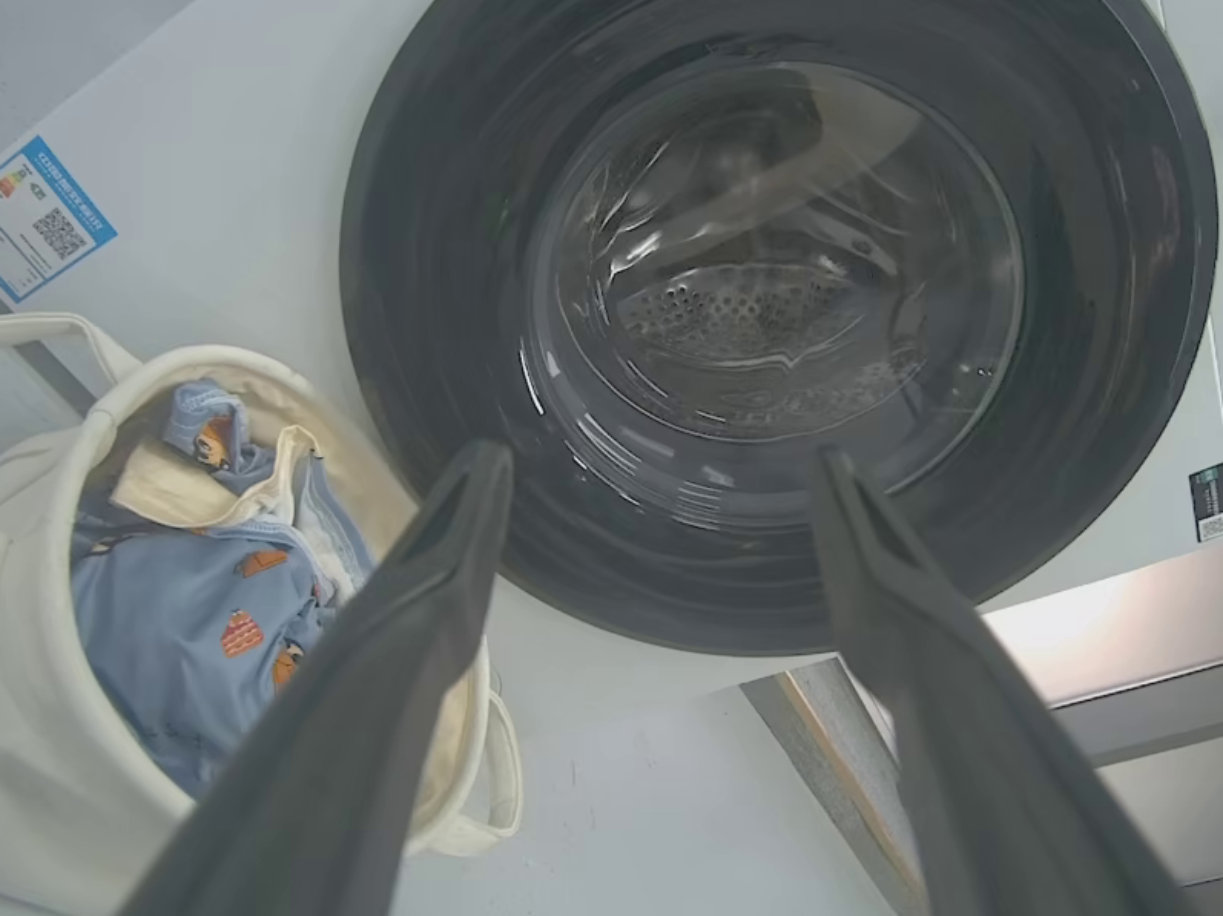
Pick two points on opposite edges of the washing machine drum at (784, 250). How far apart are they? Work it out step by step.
Actual size ~ 46.8 cm
Edge pixels: (342, 250), (1213, 250)
Size in pixels = 1213 - 342 = 871 px
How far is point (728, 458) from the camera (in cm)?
54.8
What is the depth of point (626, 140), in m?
0.436
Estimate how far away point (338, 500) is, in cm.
50.8
